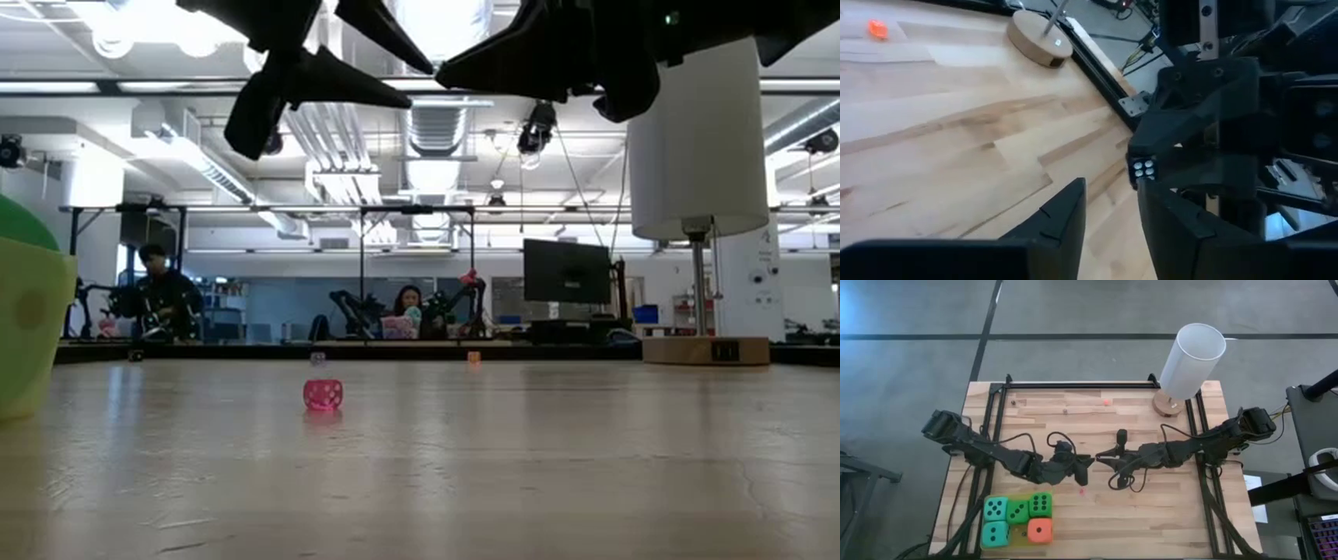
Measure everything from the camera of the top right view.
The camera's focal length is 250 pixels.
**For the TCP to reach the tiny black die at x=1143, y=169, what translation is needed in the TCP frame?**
Right by 0.014 metres, up by 0.005 metres, forward by 0.007 metres

